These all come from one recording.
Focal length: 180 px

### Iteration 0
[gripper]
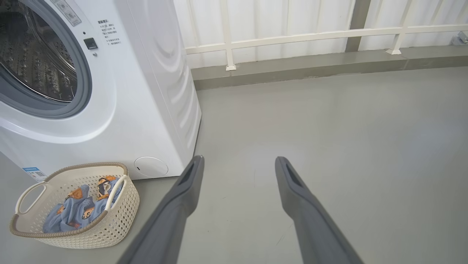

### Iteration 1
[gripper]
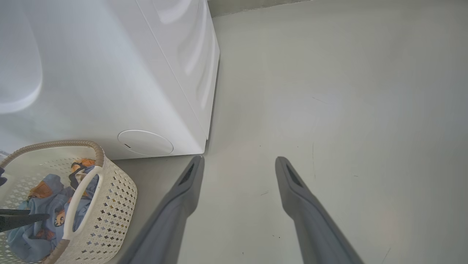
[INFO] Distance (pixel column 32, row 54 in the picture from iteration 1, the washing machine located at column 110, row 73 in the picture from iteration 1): 3.8 inches
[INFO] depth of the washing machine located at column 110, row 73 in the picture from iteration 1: 9.2 inches
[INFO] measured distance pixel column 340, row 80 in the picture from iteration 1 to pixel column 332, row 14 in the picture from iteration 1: 16.3 inches
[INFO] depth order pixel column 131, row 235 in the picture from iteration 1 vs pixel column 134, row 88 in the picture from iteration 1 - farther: pixel column 131, row 235 in the picture from iteration 1
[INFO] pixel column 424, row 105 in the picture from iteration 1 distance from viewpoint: 15.5 inches
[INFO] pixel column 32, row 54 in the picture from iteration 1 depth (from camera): 8.4 inches
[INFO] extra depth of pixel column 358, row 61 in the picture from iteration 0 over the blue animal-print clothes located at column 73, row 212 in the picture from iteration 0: 23.7 inches
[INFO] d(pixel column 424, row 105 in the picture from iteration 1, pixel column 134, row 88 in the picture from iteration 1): 23.1 inches
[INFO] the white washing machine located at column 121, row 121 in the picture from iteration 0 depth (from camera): 18.7 inches
